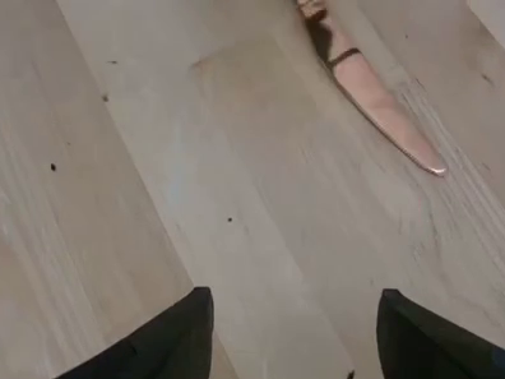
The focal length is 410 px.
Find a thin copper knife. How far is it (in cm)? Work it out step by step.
Position in the image: (352, 74)
Opposite edges: (352, 100), (379, 80)
Size in the image = √((379 − 352)² + (100 − 80)²) = 34 px
Actual size ≈ 1.7 cm
Depth = focal length × actual size / size in the image = 410 × 1.7 / 34 = 20.5 cm
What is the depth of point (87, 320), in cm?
19.2
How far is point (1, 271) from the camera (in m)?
0.201
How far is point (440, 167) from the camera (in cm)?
19.2
